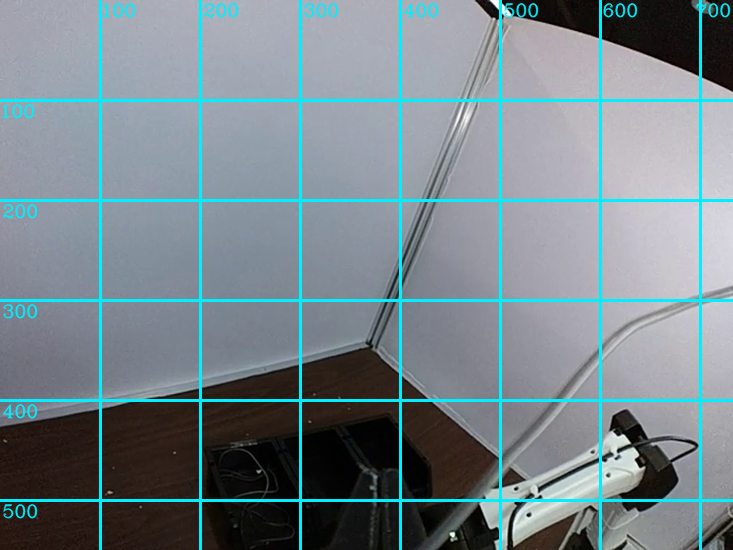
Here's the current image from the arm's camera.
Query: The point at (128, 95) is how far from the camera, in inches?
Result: 15.6 inches
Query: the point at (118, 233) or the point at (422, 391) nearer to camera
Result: the point at (118, 233)
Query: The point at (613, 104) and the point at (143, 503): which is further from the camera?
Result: the point at (613, 104)
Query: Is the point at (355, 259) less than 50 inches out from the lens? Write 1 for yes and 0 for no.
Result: 1
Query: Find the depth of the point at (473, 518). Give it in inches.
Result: 13.1 inches
